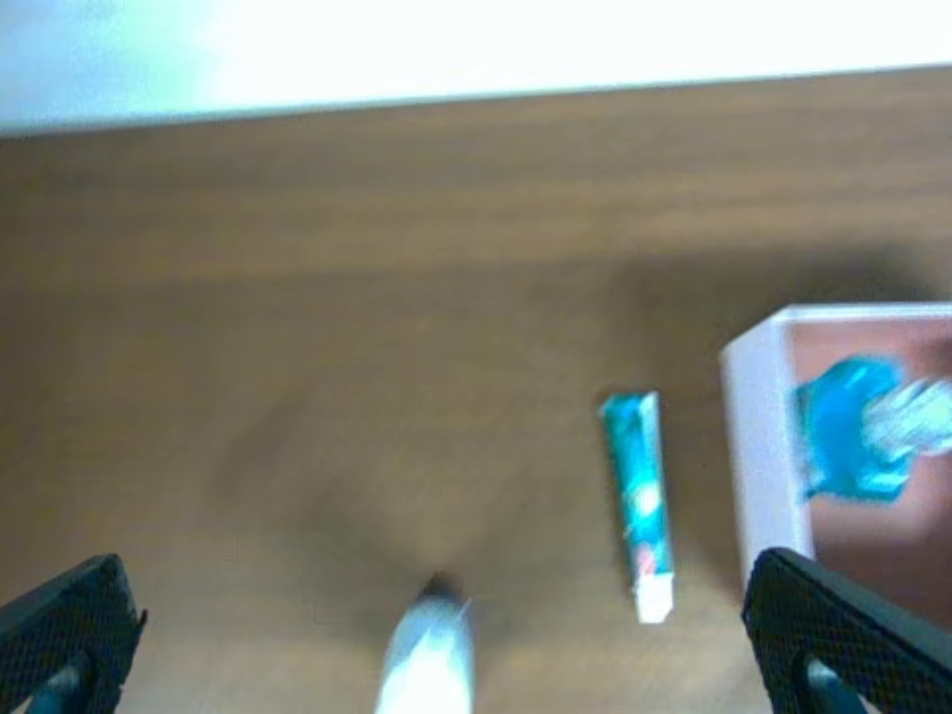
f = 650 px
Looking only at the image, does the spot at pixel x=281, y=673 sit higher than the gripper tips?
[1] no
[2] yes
1
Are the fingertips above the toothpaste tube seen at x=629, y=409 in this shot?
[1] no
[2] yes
1
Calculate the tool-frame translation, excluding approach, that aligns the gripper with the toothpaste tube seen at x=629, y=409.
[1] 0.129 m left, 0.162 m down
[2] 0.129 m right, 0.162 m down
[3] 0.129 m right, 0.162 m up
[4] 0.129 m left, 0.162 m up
2
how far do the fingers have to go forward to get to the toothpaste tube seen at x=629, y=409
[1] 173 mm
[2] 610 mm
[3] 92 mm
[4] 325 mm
4
